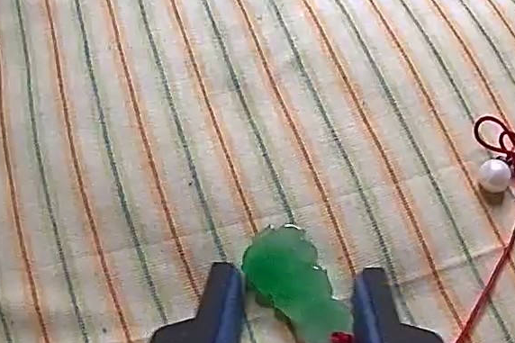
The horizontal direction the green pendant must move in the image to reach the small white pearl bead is right.
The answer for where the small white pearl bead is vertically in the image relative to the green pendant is up.
